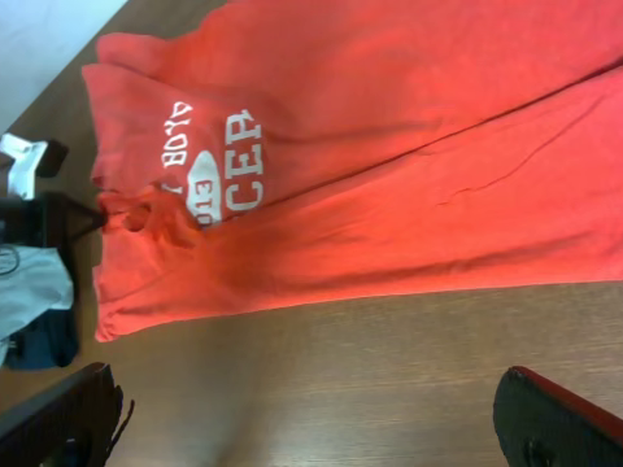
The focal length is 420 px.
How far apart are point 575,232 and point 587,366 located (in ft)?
0.297

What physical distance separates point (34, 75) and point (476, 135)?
0.769 meters

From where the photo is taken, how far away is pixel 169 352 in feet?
1.724

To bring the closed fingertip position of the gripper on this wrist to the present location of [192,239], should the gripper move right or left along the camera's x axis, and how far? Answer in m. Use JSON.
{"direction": "left", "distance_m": 0.138}

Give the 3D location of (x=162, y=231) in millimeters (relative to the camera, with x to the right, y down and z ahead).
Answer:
(-183, -2, 517)

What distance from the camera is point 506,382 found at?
9.3 centimetres

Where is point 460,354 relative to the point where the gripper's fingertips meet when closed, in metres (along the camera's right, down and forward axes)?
(0.118, 0.061, 0.236)

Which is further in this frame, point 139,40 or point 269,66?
point 139,40

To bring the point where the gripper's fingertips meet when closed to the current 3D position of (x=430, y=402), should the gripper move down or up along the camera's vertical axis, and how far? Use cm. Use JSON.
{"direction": "down", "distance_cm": 10.3}

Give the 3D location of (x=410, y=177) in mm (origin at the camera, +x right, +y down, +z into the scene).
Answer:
(84, -48, 356)

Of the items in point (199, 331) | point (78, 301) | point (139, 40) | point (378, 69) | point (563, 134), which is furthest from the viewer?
point (78, 301)

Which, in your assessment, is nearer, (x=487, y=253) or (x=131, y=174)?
(x=487, y=253)

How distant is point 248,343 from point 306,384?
83 millimetres

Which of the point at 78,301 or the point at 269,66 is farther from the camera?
the point at 78,301

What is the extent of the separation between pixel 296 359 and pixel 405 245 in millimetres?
161

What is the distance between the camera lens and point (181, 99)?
0.532 m

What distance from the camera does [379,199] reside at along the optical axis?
0.372 meters

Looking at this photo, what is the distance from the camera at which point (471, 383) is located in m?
0.325

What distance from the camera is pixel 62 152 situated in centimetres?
50.3

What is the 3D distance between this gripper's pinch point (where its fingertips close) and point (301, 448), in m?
0.359

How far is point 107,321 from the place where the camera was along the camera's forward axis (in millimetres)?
564

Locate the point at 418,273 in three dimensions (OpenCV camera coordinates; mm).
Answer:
(88, 32, 346)

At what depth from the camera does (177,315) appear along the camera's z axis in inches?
19.65

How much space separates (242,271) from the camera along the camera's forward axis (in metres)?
0.453

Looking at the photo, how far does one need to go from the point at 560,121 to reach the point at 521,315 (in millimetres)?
142

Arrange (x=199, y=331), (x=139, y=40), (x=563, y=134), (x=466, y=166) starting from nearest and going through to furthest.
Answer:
(x=563, y=134), (x=466, y=166), (x=199, y=331), (x=139, y=40)

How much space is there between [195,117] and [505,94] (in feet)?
1.151
